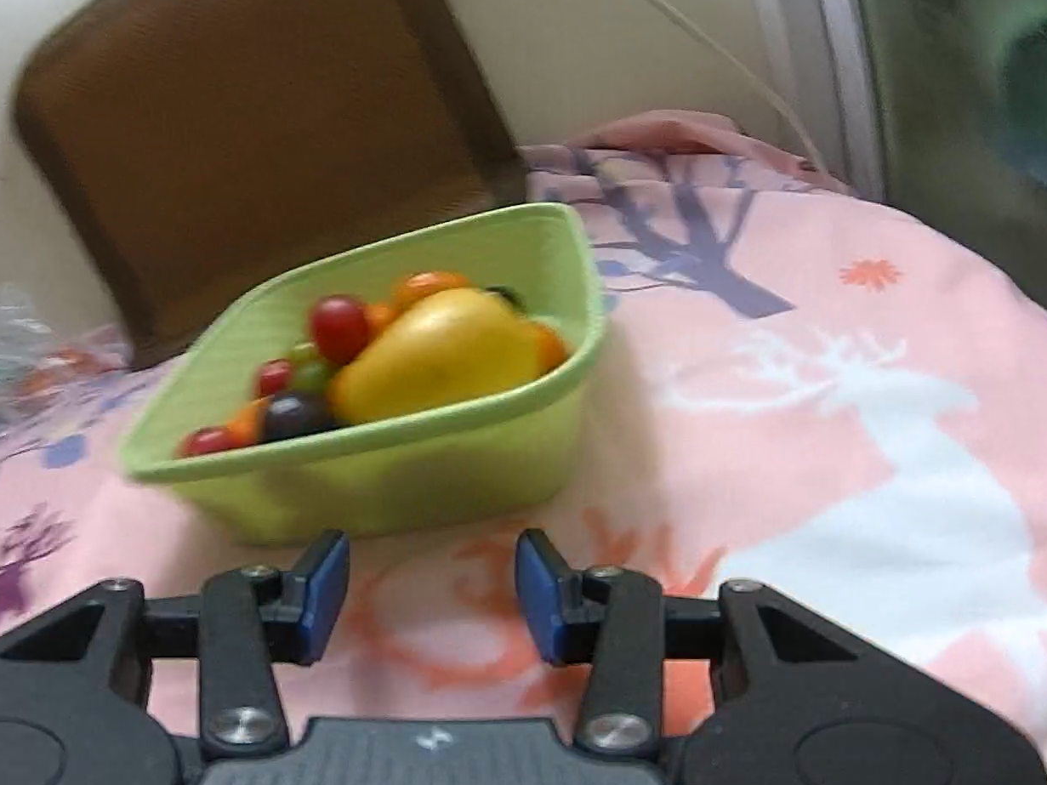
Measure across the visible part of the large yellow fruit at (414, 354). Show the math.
Real size ≈ 6.1 cm
Edges: (338, 373), (530, 327)
Apparent size = √((530 - 338)² + (373 - 327)²) = 197 px
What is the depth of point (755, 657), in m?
0.07
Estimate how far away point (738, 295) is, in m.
0.26
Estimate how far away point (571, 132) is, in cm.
48.5
